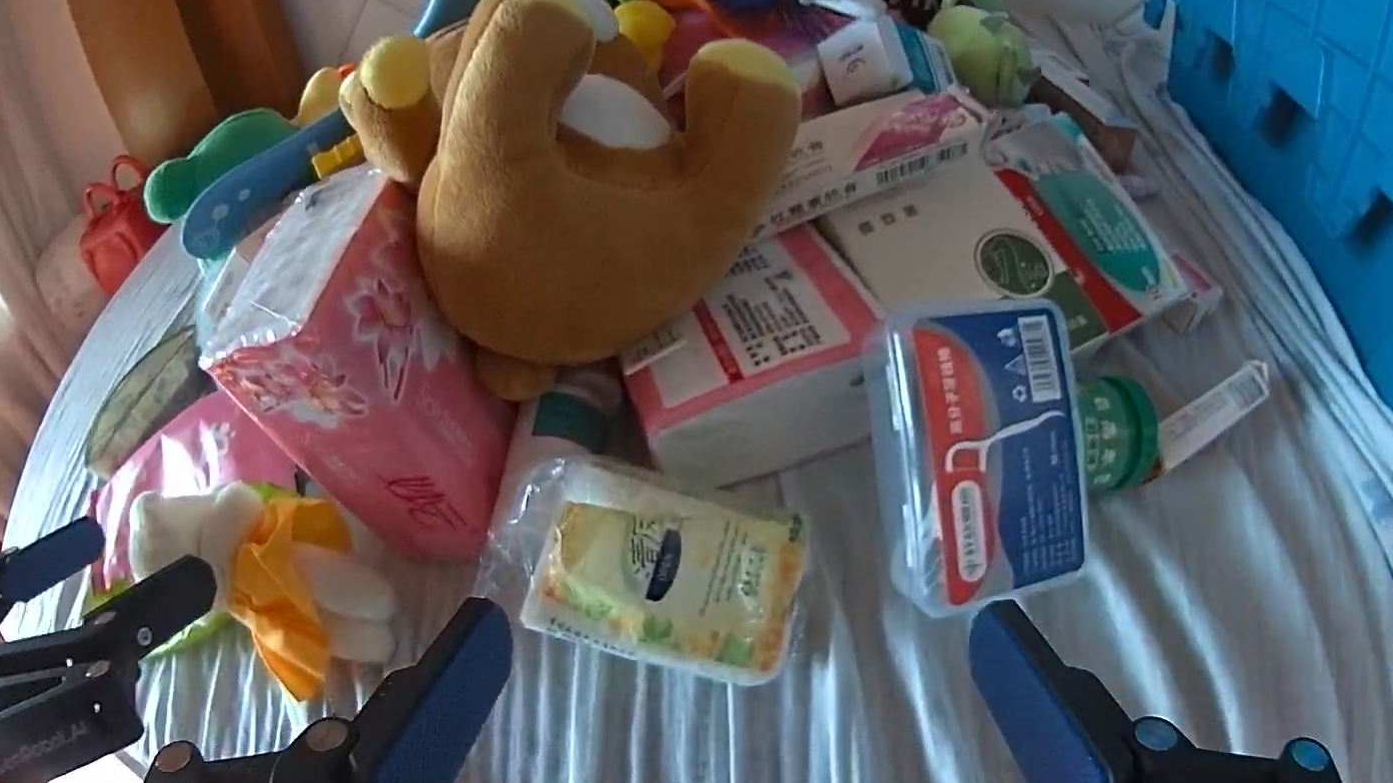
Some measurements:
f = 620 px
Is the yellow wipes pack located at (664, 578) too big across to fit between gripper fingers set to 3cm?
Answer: yes
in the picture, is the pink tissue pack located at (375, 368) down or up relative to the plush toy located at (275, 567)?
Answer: up
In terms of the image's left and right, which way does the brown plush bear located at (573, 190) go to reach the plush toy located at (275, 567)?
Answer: left
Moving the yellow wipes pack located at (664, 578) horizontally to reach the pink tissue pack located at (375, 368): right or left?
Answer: left
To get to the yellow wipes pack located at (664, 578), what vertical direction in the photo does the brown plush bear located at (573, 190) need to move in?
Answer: down
